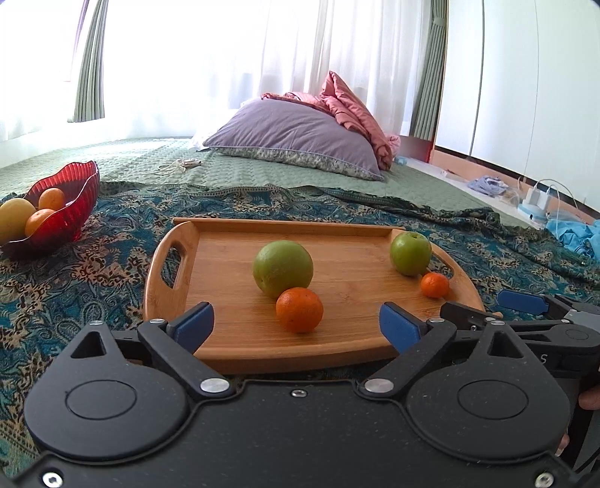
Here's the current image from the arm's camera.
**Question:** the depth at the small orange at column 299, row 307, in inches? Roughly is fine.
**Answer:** 9 inches.

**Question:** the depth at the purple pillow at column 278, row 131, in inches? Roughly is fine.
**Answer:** 39 inches.

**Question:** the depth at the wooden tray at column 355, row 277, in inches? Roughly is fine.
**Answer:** 13 inches.

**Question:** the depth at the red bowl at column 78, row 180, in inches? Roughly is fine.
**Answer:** 15 inches.

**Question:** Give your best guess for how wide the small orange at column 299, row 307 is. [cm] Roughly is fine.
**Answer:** 4 centimeters.

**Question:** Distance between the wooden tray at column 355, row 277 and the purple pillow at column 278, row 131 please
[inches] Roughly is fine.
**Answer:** 32 inches.

